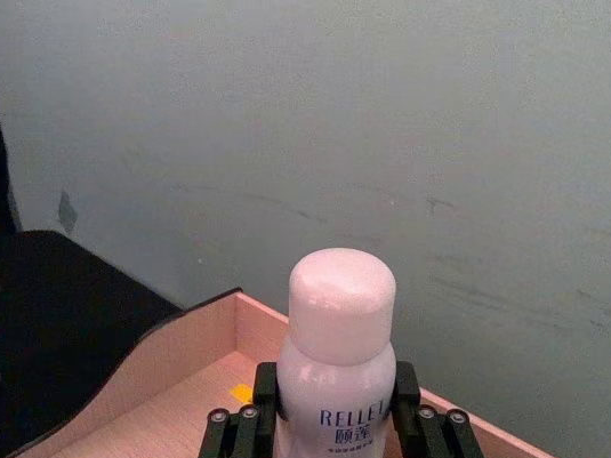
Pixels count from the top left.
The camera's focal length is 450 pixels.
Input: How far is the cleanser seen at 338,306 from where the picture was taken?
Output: 132 millimetres.
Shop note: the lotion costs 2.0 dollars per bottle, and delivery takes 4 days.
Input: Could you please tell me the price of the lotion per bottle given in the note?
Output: 2.0 dollars
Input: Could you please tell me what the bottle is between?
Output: The bottle is between two black gripper fingers.
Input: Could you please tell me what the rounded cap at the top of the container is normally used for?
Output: It is normally used to cover the top of the container and protect what is inside.
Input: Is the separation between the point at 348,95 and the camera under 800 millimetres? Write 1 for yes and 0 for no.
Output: 1
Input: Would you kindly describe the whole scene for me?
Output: A white bottle with dark lettering is held between two black gripper fingers. Behind it is a light wooden surface with raised edges, with a small yellow patch on it. A plain grey wall with some scuff marks fills the background, and there is a dark area on the left.
